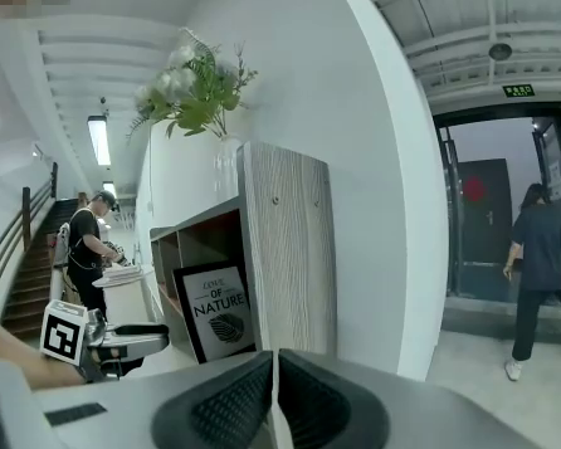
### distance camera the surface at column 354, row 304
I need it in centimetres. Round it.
~22 cm

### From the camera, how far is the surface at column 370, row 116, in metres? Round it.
~0.20 m

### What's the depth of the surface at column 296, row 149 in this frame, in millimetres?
~288 mm

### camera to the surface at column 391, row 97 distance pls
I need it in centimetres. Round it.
~20 cm

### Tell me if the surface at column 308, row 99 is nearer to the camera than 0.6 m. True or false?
True

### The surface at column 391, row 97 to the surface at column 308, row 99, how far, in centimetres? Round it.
~12 cm

